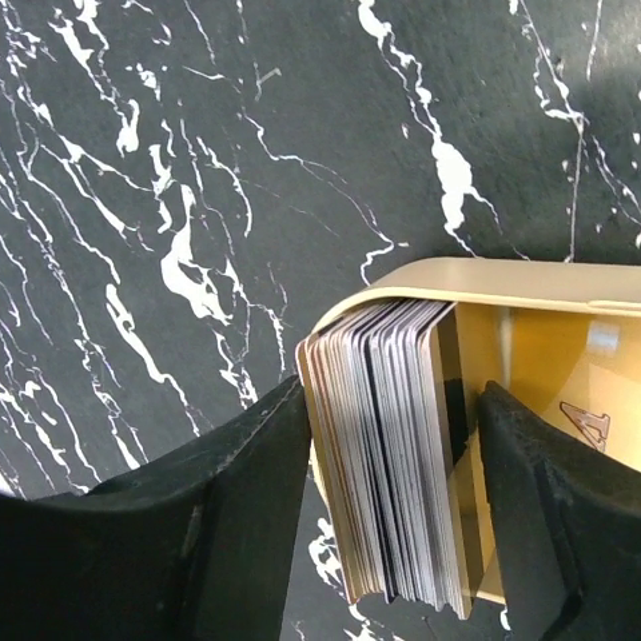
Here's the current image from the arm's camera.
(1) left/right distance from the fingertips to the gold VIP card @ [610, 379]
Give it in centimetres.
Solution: right 6.5
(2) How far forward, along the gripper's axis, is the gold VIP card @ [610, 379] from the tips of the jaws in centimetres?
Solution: 0.6
